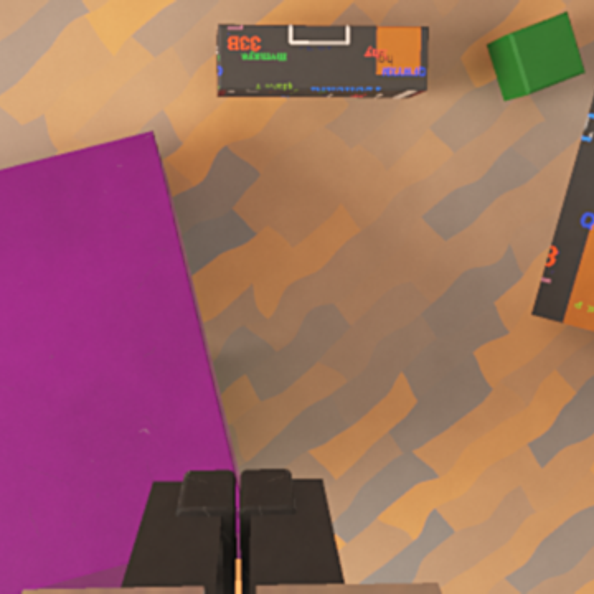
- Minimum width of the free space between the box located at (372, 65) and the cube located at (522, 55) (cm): 3
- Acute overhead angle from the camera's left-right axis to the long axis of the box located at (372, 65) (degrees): 0
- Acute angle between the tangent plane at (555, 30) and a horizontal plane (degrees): 0
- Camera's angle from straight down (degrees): 11
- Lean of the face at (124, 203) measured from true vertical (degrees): 49
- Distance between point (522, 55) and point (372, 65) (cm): 5
